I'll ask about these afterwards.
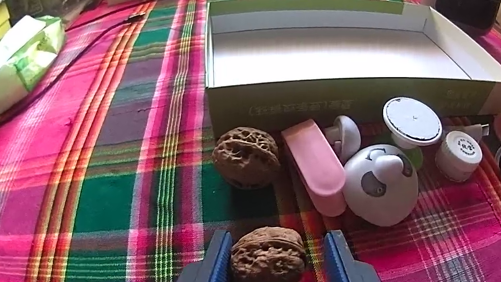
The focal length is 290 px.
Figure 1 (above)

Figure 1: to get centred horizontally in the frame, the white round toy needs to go left.
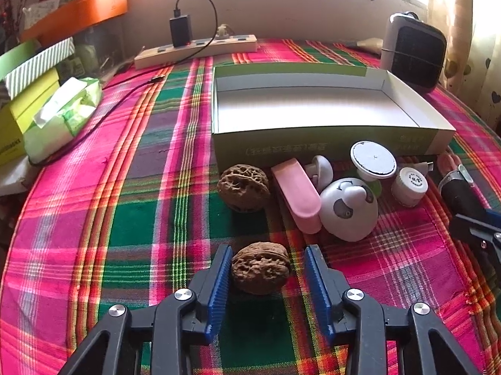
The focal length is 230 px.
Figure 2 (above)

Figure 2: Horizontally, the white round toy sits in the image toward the right.
